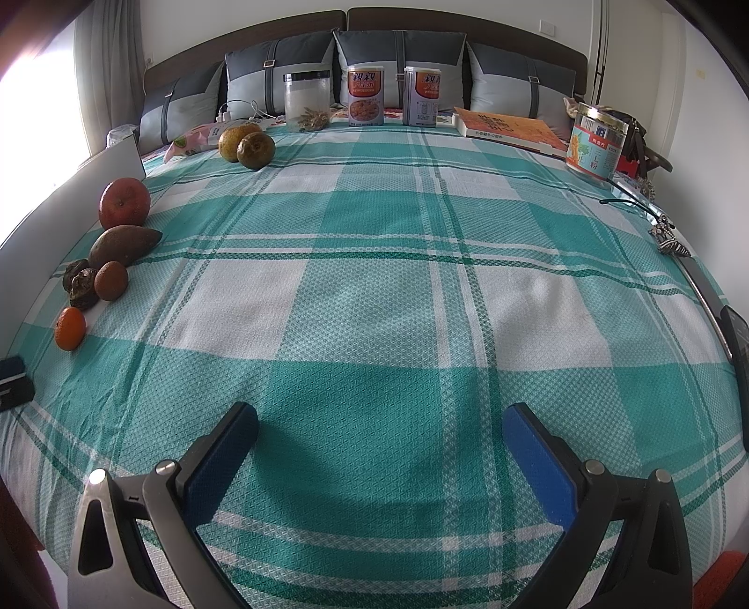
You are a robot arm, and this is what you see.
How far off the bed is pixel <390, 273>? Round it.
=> 0 centimetres
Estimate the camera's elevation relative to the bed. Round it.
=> 11 centimetres
